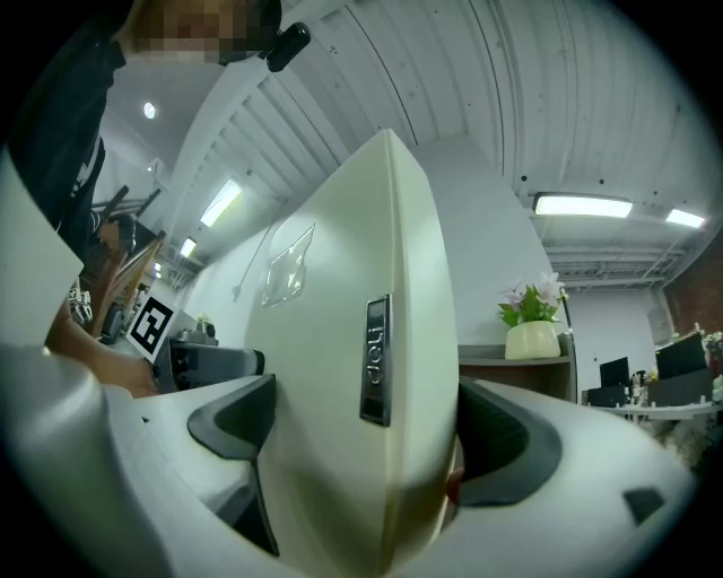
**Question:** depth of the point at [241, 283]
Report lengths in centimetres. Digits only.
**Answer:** 136.6

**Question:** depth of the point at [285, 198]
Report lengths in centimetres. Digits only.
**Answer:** 183.6

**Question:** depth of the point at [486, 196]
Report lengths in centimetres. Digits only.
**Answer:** 61.4

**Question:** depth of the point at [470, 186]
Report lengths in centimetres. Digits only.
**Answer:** 68.5

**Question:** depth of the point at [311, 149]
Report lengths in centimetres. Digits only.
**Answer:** 129.6

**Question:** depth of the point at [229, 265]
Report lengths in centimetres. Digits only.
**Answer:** 184.7

